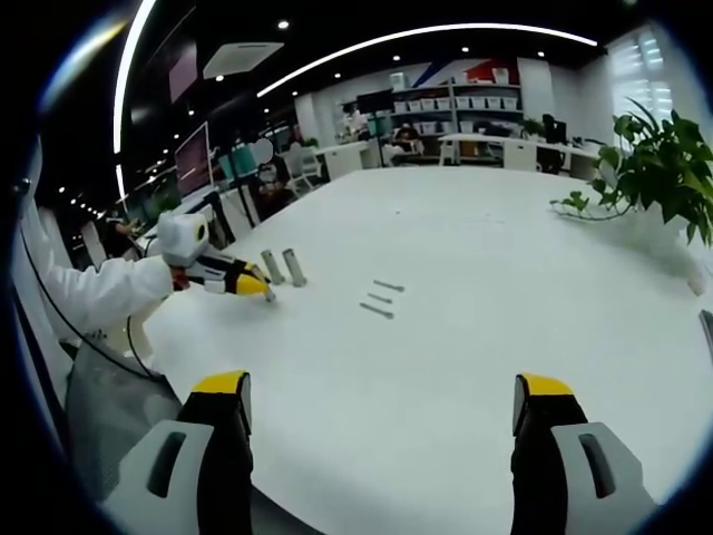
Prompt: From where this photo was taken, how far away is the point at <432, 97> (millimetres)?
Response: Approx. 3883 millimeters

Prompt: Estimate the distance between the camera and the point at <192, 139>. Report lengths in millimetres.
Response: Approx. 589 millimeters

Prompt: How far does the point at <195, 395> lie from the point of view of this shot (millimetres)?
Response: Approx. 68 millimeters

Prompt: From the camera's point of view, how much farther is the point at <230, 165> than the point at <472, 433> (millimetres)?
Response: Approx. 1396 millimeters

